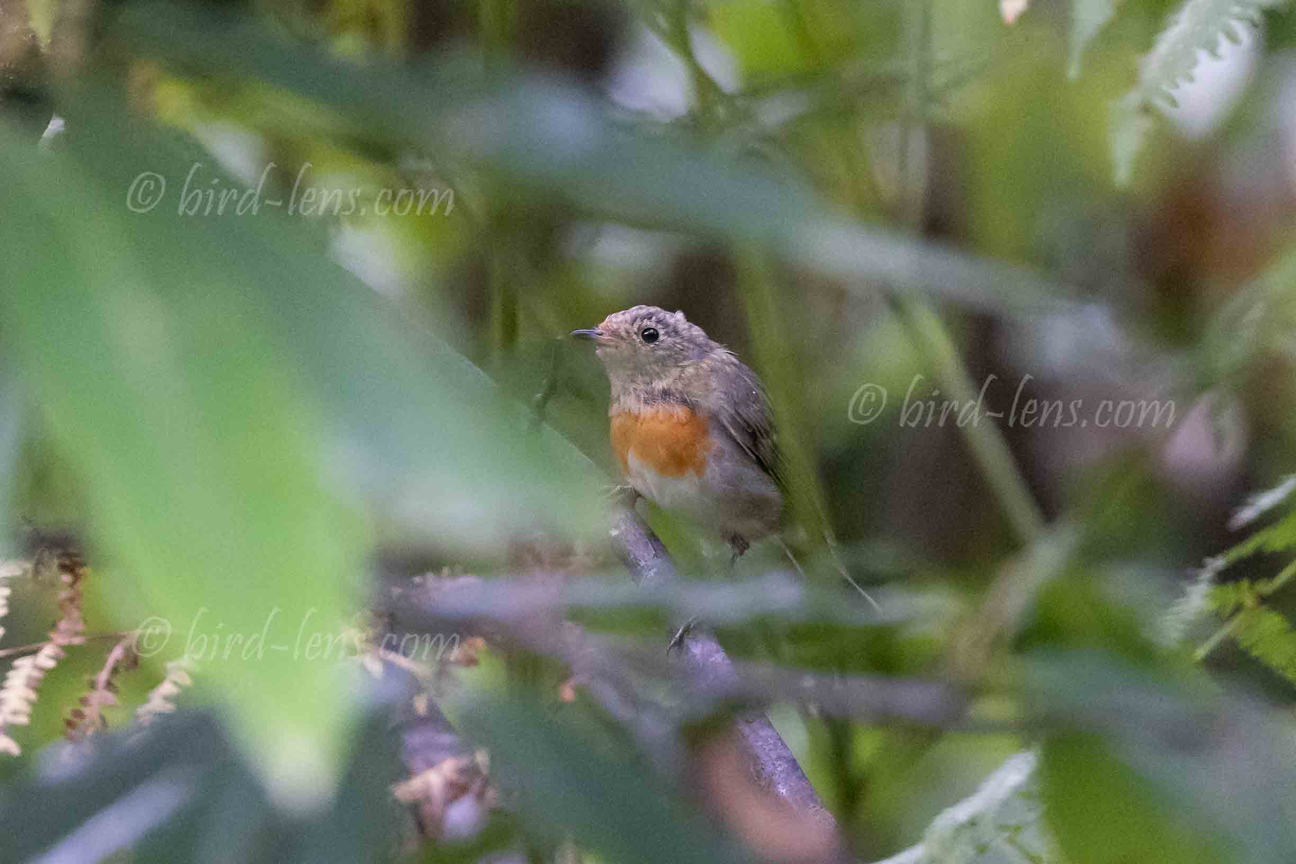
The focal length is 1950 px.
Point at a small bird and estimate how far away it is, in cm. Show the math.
Location: (691, 422)
Endpoints: (621, 314), (761, 537)
Span in the image = √((761 − 621)² + (537 − 314)²) = 263 px
Real span ≈ 8.5 cm
Depth = focal length × real span / span in the image = 1950 × 8.5 / 263 = 63.0 cm
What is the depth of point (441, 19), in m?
0.695
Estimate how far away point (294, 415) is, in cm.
29.4
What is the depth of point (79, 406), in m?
0.294
